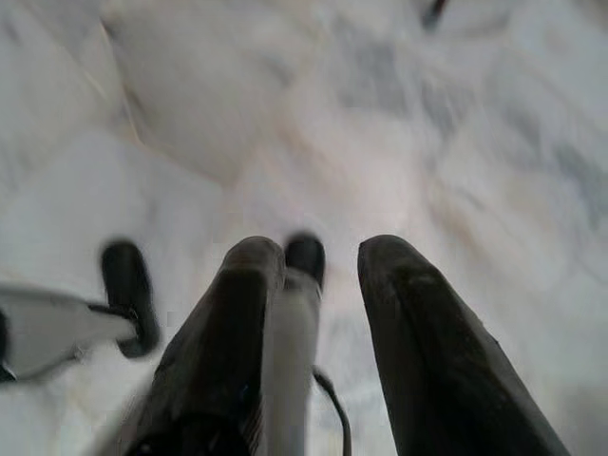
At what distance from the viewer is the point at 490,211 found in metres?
0.630

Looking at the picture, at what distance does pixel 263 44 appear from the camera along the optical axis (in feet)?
2.027

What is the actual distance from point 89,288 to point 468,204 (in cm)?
63.7

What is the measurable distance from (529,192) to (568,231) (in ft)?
0.303

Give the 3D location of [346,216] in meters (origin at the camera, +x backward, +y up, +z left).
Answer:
(-0.625, 0.012, -0.071)

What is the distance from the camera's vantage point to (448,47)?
24.38 inches

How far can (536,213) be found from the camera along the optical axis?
630 mm

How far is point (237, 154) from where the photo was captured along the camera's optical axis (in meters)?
0.621

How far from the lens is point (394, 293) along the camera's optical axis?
0.233 ft

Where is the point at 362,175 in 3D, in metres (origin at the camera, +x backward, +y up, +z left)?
(-0.624, 0.078, -0.097)

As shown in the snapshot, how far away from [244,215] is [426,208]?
0.972ft

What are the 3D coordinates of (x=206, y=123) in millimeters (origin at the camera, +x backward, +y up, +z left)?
(-619, 160, 155)

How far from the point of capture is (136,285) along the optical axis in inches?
21.24

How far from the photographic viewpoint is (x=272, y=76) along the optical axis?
2.031ft

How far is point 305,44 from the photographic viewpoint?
0.618 meters

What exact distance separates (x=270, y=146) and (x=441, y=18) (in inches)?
13.61

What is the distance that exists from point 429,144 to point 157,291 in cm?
50.6

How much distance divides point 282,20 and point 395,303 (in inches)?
25.50
